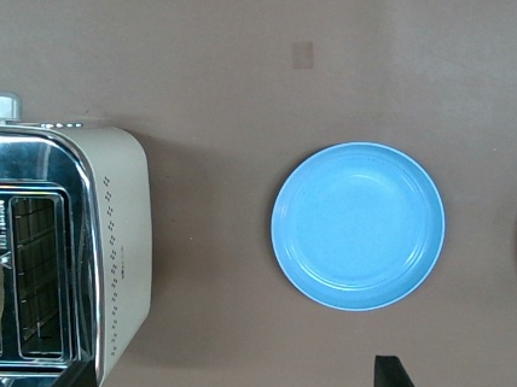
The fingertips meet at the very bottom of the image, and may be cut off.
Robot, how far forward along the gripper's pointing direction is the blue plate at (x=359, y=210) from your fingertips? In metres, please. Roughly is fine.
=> 0.38 metres in the pointing direction.
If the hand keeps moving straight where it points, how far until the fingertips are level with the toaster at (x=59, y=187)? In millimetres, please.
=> Looks like 209 millimetres.
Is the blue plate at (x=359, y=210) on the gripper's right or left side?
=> From what I can see, right.
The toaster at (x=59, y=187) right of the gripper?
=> No
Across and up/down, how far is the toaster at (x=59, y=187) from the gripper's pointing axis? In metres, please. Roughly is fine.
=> It's 0.15 metres left and 0.05 metres up.
